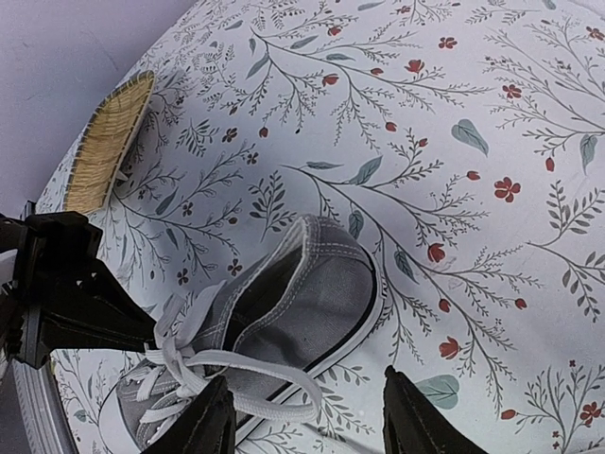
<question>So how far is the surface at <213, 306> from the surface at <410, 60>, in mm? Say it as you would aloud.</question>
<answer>Two hundred thirty-six millimetres</answer>
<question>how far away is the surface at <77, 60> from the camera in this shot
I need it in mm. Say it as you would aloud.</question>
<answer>Four hundred seventy-three millimetres</answer>
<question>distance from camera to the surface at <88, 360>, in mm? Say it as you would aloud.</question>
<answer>Two hundred seventy-seven millimetres</answer>
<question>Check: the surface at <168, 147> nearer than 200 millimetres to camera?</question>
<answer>Nope</answer>
